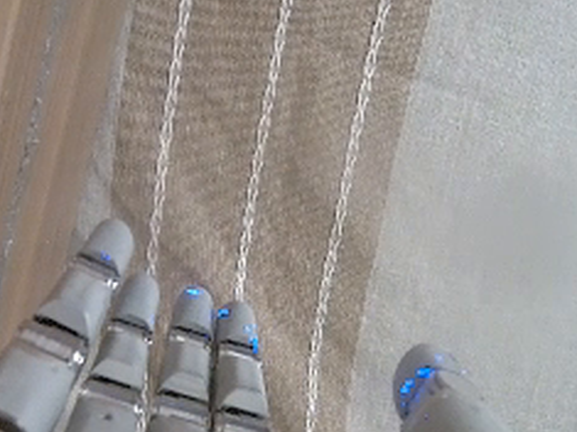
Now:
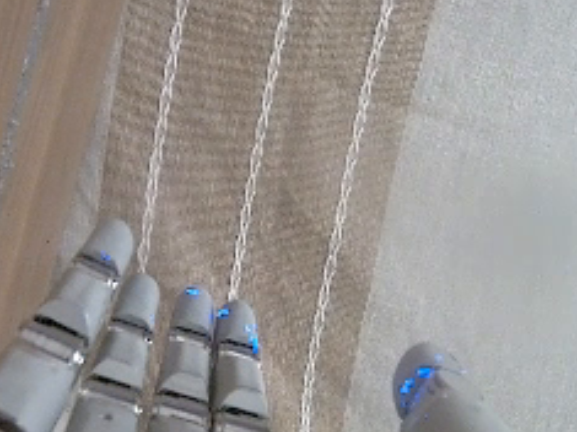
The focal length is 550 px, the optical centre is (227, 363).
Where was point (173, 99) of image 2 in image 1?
[182, 72]
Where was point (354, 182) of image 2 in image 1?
[360, 151]
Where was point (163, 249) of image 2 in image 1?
[175, 222]
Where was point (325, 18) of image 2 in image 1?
out of view
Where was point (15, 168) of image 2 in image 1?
[39, 143]
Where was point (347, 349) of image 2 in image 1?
[353, 315]
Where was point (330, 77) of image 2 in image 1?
[335, 47]
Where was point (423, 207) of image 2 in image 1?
[427, 174]
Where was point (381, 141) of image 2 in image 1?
[386, 109]
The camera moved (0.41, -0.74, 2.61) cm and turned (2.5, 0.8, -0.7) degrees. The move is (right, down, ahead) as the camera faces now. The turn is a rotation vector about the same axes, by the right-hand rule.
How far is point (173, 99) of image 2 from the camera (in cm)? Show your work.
Same point in image 1: (182, 72)
Lens distortion: small, but non-square pixels can throw off triangulation
Depth by eye ≈ 56.9 cm
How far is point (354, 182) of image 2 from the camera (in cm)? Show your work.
Same point in image 1: (360, 151)
Lens distortion: small, but non-square pixels can throw off triangulation
Depth by eye ≈ 59.9 cm
